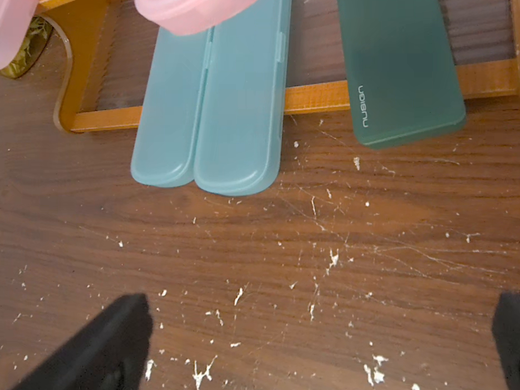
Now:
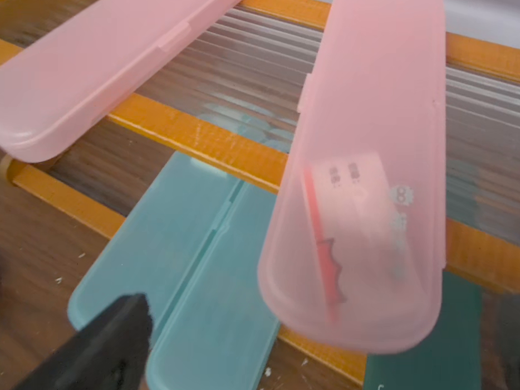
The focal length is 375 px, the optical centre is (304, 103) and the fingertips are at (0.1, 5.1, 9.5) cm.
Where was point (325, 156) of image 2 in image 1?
out of view
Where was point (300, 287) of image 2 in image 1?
out of view
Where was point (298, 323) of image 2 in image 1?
[166, 10]
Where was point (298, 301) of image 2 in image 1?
out of view
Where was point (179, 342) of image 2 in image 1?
[209, 151]
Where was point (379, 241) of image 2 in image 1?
out of view
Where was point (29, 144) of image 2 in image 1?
out of view
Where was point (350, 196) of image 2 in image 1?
out of view
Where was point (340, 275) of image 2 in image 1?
out of view
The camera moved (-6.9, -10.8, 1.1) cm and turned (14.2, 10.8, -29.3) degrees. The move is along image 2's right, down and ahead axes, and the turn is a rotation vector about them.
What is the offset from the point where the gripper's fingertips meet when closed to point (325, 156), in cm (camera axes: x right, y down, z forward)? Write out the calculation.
Match in image 1: out of view, so can't triangulate
Estimated depth: about 18.4 cm
Right of the camera: about 1.0 cm
Down from the camera: about 2.4 cm
Offset = (right, down, depth) - fingertips = (1.0, 2.4, 18.4) - (0.1, 5.1, 9.5) = (0.9, -2.7, 8.9) cm
If I closed now, would that point be between the fingertips? no
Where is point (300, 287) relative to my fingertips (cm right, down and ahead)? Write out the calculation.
Match in image 1: out of view, so can't triangulate
Estimated depth: about 14.8 cm
Right of the camera: about -0.1 cm
Down from the camera: about 6.8 cm
Offset = (right, down, depth) - fingertips = (-0.1, 6.8, 14.8) - (0.1, 5.1, 9.5) = (-0.2, 1.7, 5.3) cm
If I closed now, would that point be between the fingertips? no
